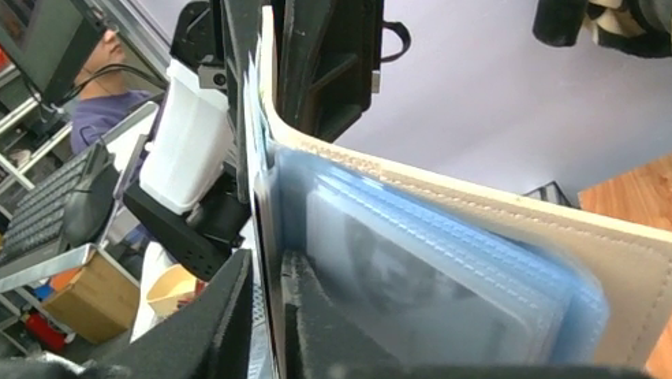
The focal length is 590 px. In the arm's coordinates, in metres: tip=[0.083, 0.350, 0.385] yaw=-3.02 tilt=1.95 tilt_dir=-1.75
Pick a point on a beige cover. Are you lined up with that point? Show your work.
Beige cover: at (638, 259)
Going straight down, the gripper lands: below the image
Gap right in the image ≈ 0.070 m
Gap up in the image ≈ -0.030 m (measured in the arm's xy plane; from this camera angle, the point appears above the landing spot)
Image right, in the arm's axes = (cos(yaw), sin(yaw)) = (cos(-3.02), sin(-3.02)) = (-0.993, -0.121)
Image up, in the arm's axes = (-sin(yaw), cos(yaw)) = (0.121, -0.993)
Move = gap right × image right + gap up × image up = 0.070 × (-0.993, -0.121) + (-0.030) × (0.121, -0.993) = (-0.073, 0.021) m
New position = tip + move = (0.083, 0.350) + (-0.073, 0.021) = (0.010, 0.371) m
Distance to move = √((-0.073)² + 0.021²) = 0.076 m
Lined up (within 0.02 m)? 0.076 ≥ 0.02, so no
